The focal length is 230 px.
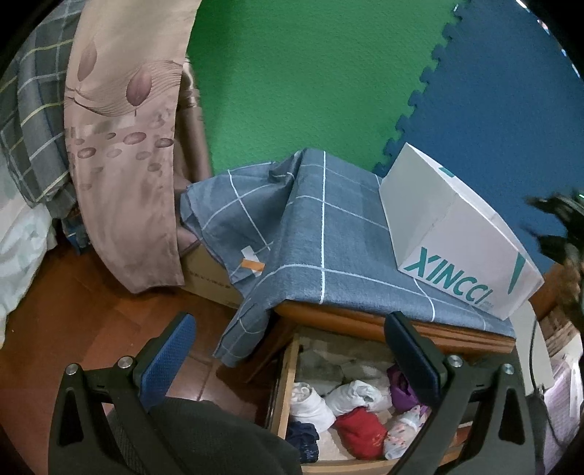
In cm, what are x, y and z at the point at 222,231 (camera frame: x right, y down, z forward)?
(-15.0, -3.9, 46.6)

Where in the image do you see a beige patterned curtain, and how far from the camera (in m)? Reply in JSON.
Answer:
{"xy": [120, 146], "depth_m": 0.340}

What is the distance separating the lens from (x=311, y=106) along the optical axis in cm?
47.2

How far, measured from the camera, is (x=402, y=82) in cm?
37.7

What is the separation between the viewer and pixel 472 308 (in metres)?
0.237

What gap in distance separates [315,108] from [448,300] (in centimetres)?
50.1

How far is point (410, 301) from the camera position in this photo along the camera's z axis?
19.7 cm

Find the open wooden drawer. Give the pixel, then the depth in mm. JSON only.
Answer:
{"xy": [283, 387], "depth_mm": 264}

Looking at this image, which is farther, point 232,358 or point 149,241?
point 149,241

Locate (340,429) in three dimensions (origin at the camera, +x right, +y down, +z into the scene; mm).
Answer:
(75, 277, 255)

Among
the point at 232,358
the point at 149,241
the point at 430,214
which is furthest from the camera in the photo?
the point at 149,241

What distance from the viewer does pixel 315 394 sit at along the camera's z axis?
261 mm

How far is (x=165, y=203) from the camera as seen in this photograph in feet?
1.449

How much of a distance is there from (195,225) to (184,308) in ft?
0.938

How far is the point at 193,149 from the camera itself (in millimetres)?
497

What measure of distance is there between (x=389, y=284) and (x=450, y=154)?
0.517m

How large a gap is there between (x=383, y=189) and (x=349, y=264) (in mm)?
229

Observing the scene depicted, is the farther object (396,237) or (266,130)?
(266,130)

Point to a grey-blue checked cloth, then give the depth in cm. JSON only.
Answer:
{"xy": [310, 238], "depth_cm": 22.3}

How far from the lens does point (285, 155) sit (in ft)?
1.878
